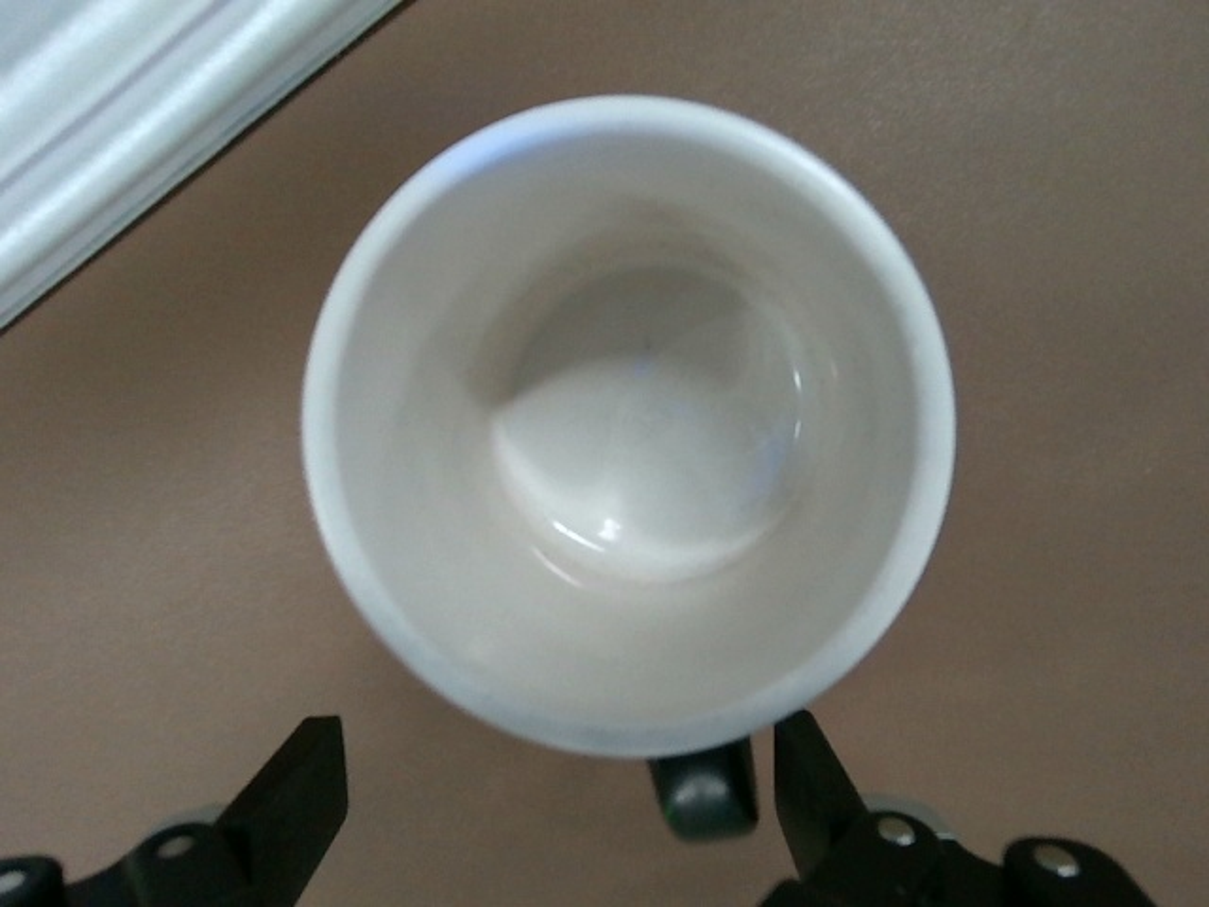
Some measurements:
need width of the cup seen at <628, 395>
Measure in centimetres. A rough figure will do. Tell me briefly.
Around 10 centimeters, I'd say.

